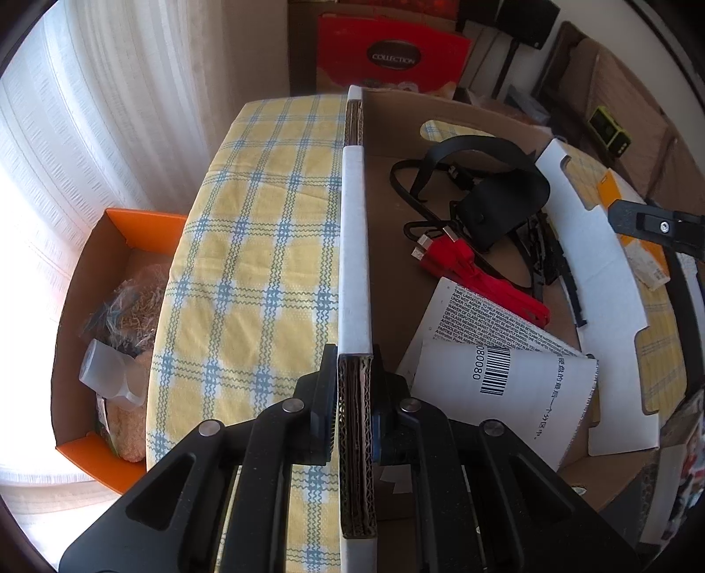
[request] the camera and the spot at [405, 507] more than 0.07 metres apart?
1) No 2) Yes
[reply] 2
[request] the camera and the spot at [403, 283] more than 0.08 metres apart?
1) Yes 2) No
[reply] 1
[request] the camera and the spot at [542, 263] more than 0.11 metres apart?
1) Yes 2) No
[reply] 1
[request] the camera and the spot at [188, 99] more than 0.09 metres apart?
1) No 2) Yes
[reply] 2
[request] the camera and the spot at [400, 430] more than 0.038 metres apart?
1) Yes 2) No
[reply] 1
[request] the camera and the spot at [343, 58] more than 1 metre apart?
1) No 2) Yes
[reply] 1
